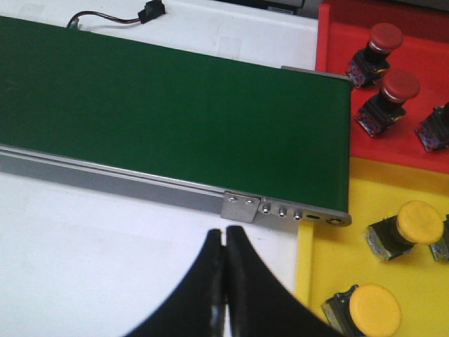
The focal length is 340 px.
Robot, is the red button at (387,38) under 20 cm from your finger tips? No
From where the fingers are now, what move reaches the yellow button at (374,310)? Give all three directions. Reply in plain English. You'd move 11.0 cm to the right, 12.2 cm down and 10.0 cm forward.
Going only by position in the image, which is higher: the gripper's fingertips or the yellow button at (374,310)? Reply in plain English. In the image, the gripper's fingertips appear higher than the yellow button at (374,310).
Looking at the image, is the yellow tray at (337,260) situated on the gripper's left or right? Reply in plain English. Right for the yellow tray.
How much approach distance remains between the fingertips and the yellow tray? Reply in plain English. 18.9 cm forward.
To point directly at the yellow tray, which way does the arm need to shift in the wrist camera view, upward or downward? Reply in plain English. Head down to aim at the yellow tray.
